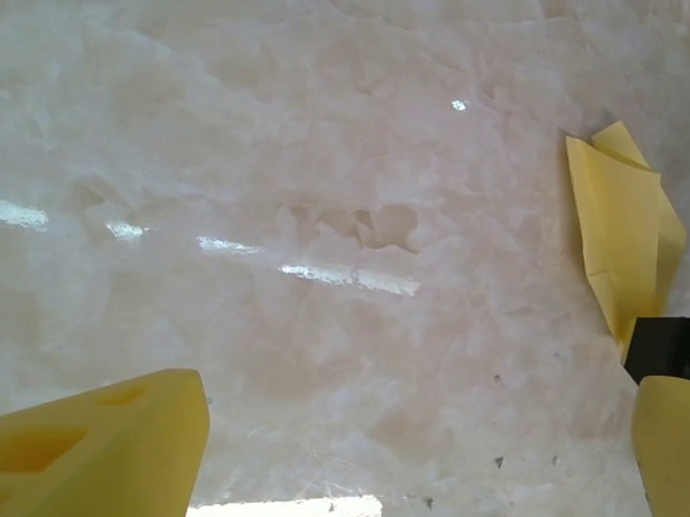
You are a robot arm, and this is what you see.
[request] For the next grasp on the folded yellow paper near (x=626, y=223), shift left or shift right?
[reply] Right
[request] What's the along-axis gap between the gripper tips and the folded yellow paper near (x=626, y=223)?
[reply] Approx. 11.1 inches
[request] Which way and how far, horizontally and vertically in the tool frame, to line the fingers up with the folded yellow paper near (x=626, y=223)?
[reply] 5.7 inches right, 4.7 inches down
